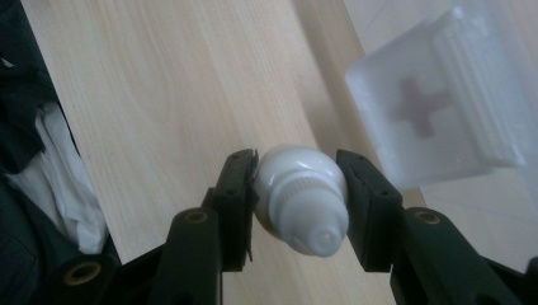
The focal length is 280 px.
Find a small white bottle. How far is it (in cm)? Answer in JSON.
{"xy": [300, 181], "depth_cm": 8.0}
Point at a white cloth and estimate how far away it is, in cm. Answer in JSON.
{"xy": [52, 181], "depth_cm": 26.6}
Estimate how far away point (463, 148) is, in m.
0.116
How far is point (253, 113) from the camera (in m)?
0.192
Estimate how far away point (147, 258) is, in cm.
6.4
